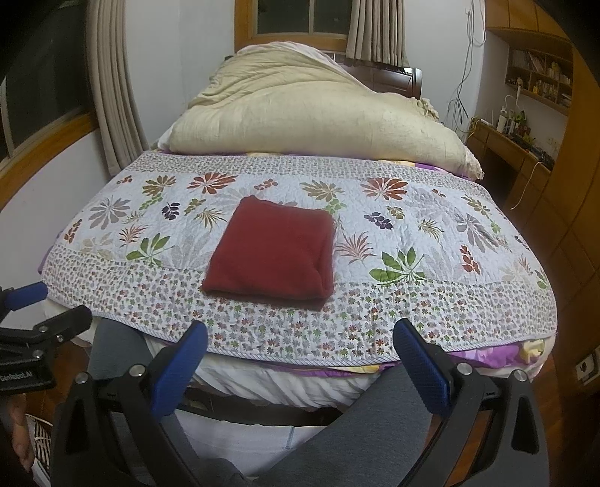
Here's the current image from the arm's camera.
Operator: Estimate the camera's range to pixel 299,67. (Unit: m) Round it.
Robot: 0.88 meters
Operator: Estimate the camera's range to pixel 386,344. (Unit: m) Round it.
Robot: 0.36 meters
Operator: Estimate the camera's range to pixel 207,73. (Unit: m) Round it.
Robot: 1.60 meters
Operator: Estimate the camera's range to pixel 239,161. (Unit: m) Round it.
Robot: 0.86 meters
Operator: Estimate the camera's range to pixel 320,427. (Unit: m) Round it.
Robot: 0.31 meters
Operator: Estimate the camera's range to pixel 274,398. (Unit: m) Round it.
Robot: 0.39 meters
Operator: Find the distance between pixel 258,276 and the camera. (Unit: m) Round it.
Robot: 0.40 meters
